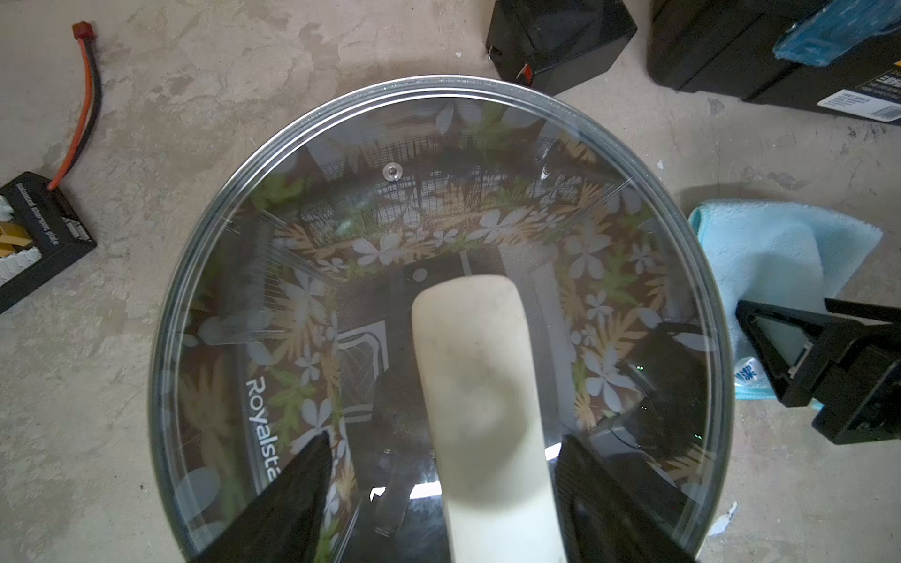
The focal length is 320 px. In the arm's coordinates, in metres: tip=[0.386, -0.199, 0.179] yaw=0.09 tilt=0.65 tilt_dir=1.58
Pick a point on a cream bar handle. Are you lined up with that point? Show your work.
Cream bar handle: pixel (483, 370)
Spot straight below the gripper: (445, 441)
Error right in the picture ≈ 0.013 m
Error up in the picture ≈ 0.022 m
Picture right, in the arm's axes = (cos(yaw), sin(yaw)) = (cos(0.09), sin(0.09)) = (0.996, 0.090)
Picture up, in the arm's axes = (-sin(yaw), cos(yaw)) = (-0.090, 0.996)
Move = error right × picture right + error up × picture up = 0.013 × (0.996, 0.090) + 0.022 × (-0.090, 0.996) = (0.011, 0.023) m
Goal = tip + move = (0.386, -0.199) + (0.011, 0.023) = (0.397, -0.176) m
Length of the move = √(0.011² + 0.023²) = 0.025 m
Lined up (within 0.02 m)? 0.025 ≥ 0.02, so no
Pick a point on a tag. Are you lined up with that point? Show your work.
Tag: pixel (745, 376)
Spot straight below the gripper: (445, 441)
Error right in the picture ≈ 0.260 m
Error up in the picture ≈ 0.002 m
Picture right, in the arm's axes = (cos(yaw), sin(yaw)) = (cos(0.09), sin(0.09)) = (0.996, 0.090)
Picture up, in the arm's axes = (-sin(yaw), cos(yaw)) = (-0.090, 0.996)
Move = error right × picture right + error up × picture up = 0.260 × (0.996, 0.090) + 0.002 × (-0.090, 0.996) = (0.259, 0.025) m
Goal = tip + move = (0.386, -0.199) + (0.259, 0.025) = (0.645, -0.174) m
Length of the move = √(0.259² + 0.025²) = 0.260 m
Lined up (within 0.02 m)? 0.260 ≥ 0.02, so no
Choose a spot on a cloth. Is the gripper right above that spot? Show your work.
Cloth: pixel (780, 263)
Spot straight below the gripper: (445, 441)
Error right in the picture ≈ 0.303 m
Error up in the picture ≈ 0.092 m
Picture right, in the arm's axes = (cos(yaw), sin(yaw)) = (cos(0.09), sin(0.09)) = (0.996, 0.090)
Picture up, in the arm's axes = (-sin(yaw), cos(yaw)) = (-0.090, 0.996)
Move = error right × picture right + error up × picture up = 0.303 × (0.996, 0.090) + 0.092 × (-0.090, 0.996) = (0.294, 0.119) m
Goal = tip + move = (0.386, -0.199) + (0.294, 0.119) = (0.680, -0.080) m
Length of the move = √(0.294² + 0.119²) = 0.317 m
Lined up (within 0.02 m)? 0.317 ≥ 0.02, so no
